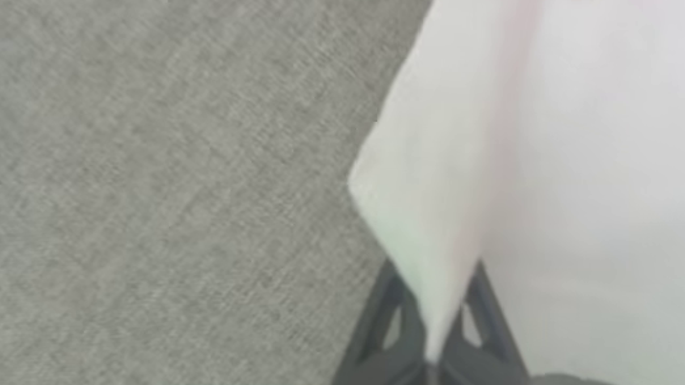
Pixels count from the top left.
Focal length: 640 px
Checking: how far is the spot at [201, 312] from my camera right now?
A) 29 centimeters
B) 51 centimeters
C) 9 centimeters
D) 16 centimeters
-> D) 16 centimeters
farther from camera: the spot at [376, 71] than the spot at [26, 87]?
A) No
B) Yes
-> A) No
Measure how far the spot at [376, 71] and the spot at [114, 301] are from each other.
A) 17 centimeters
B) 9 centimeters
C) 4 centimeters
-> B) 9 centimeters
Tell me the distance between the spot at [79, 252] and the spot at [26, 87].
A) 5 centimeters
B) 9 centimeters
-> A) 5 centimeters
